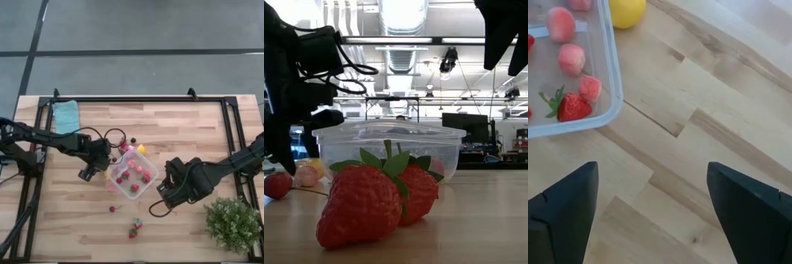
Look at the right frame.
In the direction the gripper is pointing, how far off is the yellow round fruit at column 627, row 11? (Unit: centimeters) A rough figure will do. Estimated 19 cm.
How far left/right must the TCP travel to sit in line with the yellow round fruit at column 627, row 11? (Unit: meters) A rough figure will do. Close to 0.02 m left.
